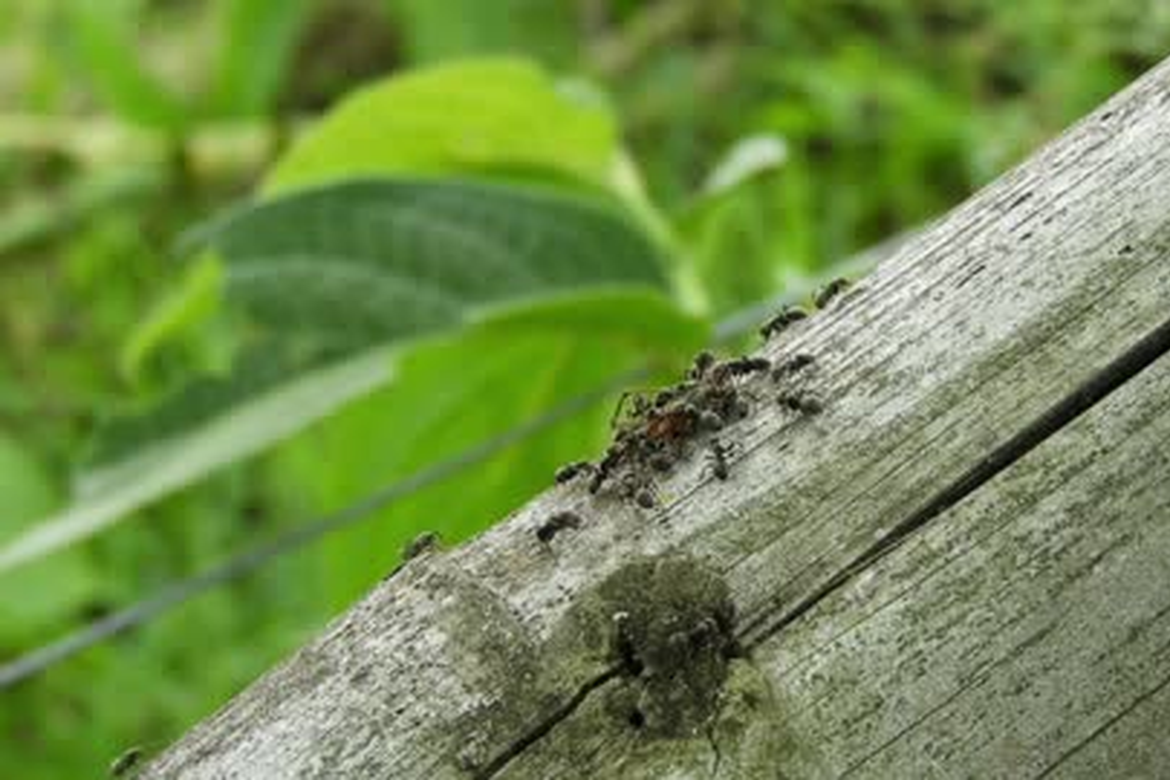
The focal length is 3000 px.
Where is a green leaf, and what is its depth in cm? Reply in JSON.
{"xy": [417, 255], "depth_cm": 59.4}
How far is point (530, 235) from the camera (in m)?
0.601
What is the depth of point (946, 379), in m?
0.378
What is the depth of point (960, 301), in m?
0.382
